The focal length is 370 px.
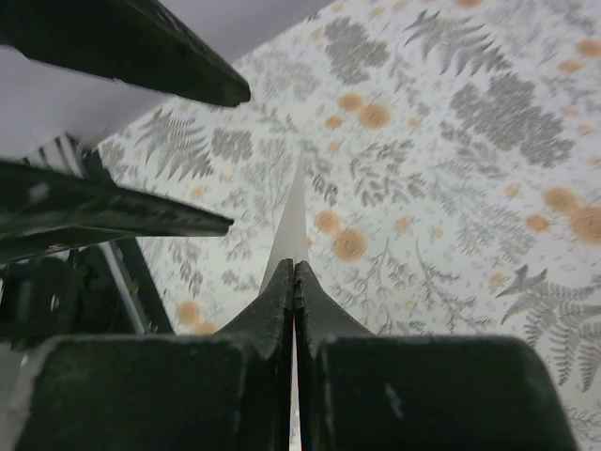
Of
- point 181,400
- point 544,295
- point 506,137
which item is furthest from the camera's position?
point 506,137

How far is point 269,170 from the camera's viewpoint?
49.1 cm

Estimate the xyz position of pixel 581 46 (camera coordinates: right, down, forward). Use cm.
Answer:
(36.3, -23.2, 46.9)

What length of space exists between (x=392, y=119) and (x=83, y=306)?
43.2cm

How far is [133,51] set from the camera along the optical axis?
0.10 m

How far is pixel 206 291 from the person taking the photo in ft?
1.48

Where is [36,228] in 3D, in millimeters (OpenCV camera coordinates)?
(-53, 0, 73)

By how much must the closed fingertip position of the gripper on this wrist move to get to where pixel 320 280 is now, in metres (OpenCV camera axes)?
(0.027, 0.045, 0.280)

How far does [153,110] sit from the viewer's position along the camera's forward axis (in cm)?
56.5

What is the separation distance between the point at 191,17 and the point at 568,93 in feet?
1.71

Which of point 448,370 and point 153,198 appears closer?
point 448,370

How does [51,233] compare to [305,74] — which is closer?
[51,233]

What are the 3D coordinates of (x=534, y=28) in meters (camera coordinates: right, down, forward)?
(0.318, -0.267, 0.491)

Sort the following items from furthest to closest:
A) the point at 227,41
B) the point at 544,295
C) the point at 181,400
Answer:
1. the point at 227,41
2. the point at 544,295
3. the point at 181,400

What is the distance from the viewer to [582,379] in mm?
350

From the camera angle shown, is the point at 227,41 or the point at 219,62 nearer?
the point at 219,62

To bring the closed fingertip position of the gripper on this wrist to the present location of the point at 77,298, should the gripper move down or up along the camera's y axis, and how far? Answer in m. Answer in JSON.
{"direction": "down", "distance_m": 0.054}

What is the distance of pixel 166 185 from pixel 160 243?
85 millimetres

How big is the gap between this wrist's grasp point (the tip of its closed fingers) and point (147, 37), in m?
0.09

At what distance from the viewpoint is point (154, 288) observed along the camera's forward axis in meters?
0.47

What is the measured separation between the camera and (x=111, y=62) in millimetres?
100

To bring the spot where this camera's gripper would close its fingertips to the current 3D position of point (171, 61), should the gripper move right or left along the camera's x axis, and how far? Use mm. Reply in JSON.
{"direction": "left", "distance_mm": 32}

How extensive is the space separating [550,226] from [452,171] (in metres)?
0.12

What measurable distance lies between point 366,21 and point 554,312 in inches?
18.20

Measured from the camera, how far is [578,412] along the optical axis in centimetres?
34.2

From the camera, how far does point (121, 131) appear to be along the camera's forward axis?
1.849 feet

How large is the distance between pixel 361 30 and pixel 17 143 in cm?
55.0
